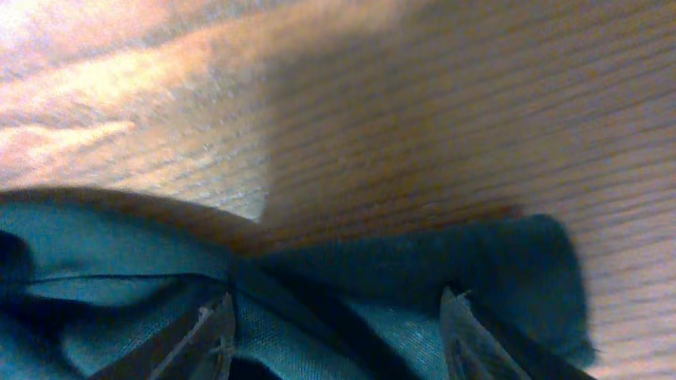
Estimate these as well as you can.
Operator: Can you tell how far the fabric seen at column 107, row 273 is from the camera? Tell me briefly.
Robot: Roughly 4.2 inches from the viewpoint.
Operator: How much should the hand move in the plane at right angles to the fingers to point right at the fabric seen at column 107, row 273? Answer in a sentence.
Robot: Move 2.8 inches left and 0.1 inches up.
